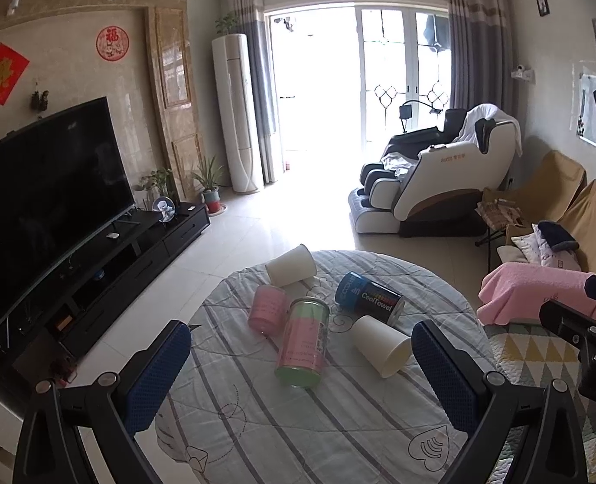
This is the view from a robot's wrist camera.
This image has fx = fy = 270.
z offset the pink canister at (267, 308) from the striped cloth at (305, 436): 0.14 metres
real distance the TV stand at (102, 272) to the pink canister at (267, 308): 1.50 metres
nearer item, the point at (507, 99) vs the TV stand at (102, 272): The TV stand at (102, 272)
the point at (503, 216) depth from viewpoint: 1.35 metres
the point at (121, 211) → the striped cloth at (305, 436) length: 1.82 metres
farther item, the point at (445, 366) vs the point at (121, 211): The point at (121, 211)
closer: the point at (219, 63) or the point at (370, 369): The point at (370, 369)
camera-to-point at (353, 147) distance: 2.96 metres
